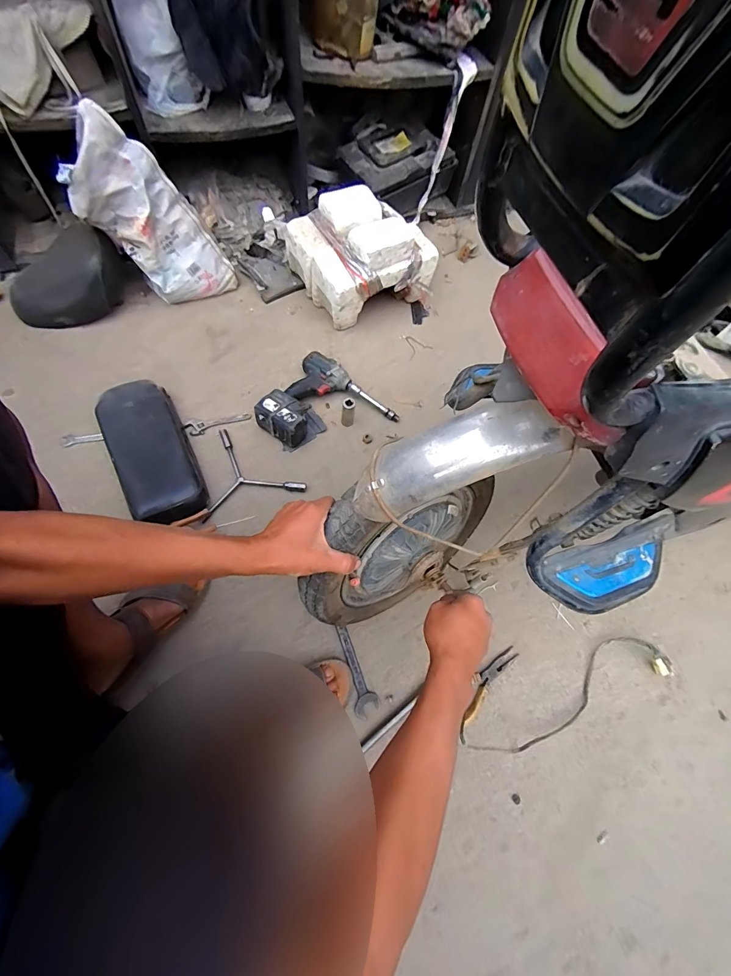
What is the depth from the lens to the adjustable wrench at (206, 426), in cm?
84.9
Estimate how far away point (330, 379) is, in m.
0.811
